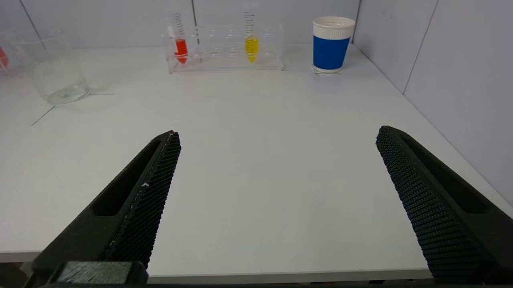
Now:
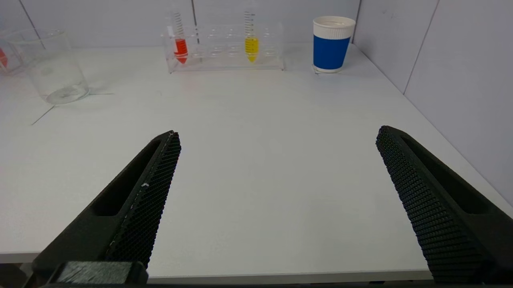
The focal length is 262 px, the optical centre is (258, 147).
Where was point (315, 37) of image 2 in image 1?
[314, 38]
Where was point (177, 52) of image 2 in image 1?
[177, 52]
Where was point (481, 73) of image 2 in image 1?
[480, 73]
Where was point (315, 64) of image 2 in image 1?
[314, 64]
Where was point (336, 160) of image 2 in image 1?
[336, 160]
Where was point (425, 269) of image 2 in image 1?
[425, 269]
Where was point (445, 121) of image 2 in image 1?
[444, 121]
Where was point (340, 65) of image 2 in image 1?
[340, 66]
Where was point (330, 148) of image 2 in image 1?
[330, 148]
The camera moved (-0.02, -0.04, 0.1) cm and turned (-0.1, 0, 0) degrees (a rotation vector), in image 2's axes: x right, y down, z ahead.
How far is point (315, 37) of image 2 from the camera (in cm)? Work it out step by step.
In image 1: (314, 38)
Lens distortion: small
Corrected for the turn = (314, 38) rotated by (0.1, 0, 0) degrees = (314, 37)
Disparity in x = 314 - 315 = -1 px, too small to triangulate
Estimated depth ~ 49.3 cm
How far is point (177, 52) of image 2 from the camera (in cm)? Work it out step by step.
In image 1: (177, 52)
Lens distortion: small
Corrected for the turn = (177, 52) rotated by (0.1, 0, 0) degrees = (177, 51)
Disparity in y = 51 - 52 = -1 px, too small to triangulate
Estimated depth ~ 51.7 cm
